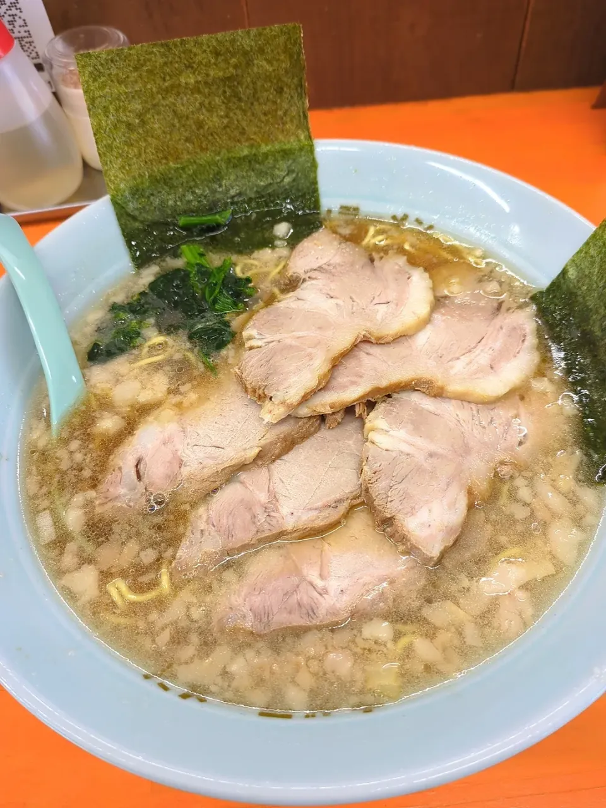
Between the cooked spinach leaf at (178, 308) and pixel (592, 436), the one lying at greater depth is the cooked spinach leaf at (178, 308).
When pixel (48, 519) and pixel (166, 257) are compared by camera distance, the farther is pixel (166, 257).
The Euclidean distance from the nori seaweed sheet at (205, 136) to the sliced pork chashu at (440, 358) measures 5.3 inches.
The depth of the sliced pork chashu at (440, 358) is 10.5 inches.
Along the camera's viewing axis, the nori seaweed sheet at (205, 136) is 11.9 inches out.
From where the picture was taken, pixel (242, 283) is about 12.2 inches away.
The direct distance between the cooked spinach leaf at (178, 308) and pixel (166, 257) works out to 1.1 inches.
